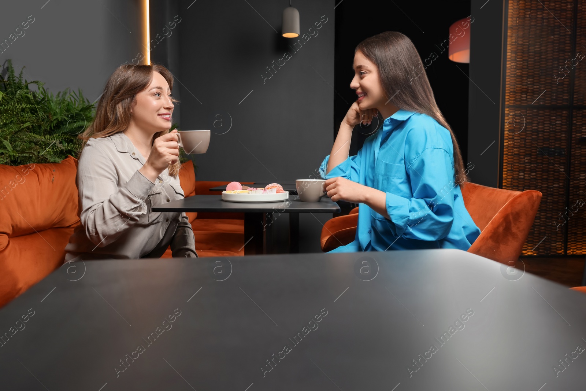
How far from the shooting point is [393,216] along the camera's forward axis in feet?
4.03

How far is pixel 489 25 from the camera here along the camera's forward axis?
11.8 ft

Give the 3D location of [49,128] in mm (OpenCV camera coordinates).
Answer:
(-1168, -324, 2014)

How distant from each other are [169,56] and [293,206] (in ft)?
13.0

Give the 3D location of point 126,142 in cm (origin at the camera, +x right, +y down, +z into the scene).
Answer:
(-60, -19, 152)

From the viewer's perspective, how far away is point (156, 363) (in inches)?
13.4

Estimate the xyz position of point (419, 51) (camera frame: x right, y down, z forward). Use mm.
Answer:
(2292, -2599, 7562)

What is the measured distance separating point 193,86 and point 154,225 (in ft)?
12.7

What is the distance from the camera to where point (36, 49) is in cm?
231

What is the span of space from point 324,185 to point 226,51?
4091mm

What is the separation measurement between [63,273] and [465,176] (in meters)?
1.31

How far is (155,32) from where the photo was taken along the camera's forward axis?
171 inches

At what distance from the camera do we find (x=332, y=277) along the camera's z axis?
59 centimetres

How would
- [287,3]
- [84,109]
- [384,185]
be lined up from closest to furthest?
[384,185], [84,109], [287,3]

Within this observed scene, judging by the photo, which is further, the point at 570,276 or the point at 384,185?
the point at 570,276

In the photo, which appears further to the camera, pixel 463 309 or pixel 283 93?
pixel 283 93

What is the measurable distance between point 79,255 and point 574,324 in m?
1.42

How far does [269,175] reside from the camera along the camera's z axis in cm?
518

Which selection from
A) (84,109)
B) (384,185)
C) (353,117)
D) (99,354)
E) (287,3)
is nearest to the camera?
(99,354)

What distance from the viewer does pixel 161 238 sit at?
155 cm

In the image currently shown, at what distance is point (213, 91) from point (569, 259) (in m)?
4.13

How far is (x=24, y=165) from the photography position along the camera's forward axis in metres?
1.66

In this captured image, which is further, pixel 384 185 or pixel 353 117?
pixel 353 117
